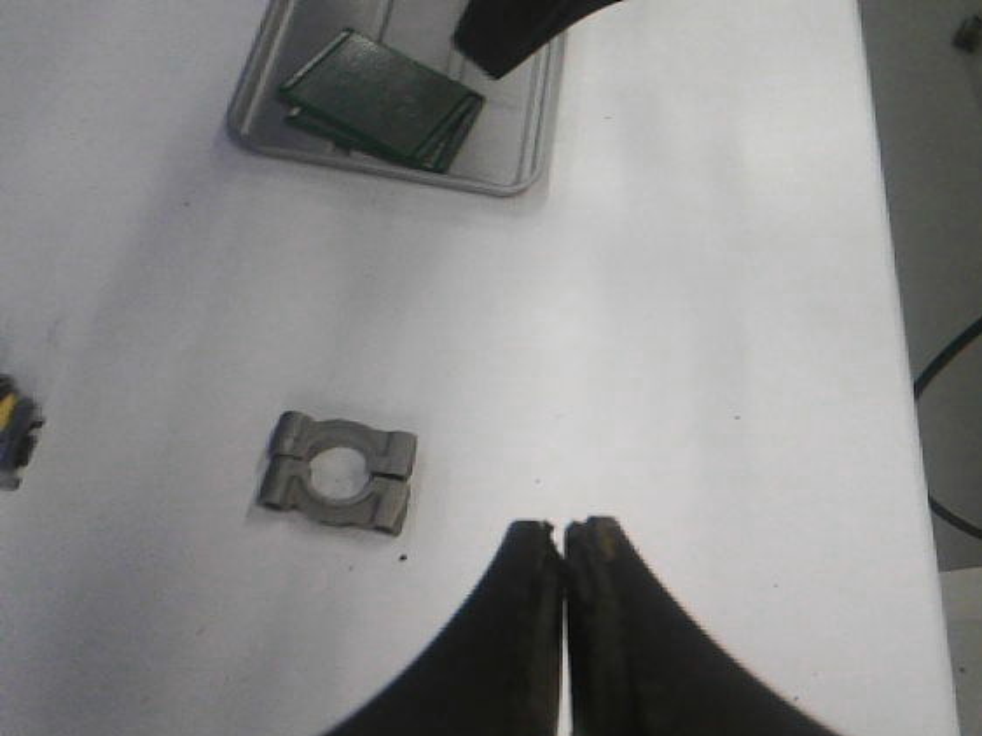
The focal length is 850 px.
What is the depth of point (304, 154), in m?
0.397
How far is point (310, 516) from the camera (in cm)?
31.5
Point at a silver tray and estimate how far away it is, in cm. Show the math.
Location: (507, 149)
Endpoints: (250, 57), (555, 111)
Size in the image = √((555 − 250)² + (111 − 57)²) = 310 px
Physical size ≈ 15.1 cm
Depth = focal length × physical size ÷ size in the image = 850 × 15.1 ÷ 310 = 41.4 cm
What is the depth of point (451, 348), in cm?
36.6
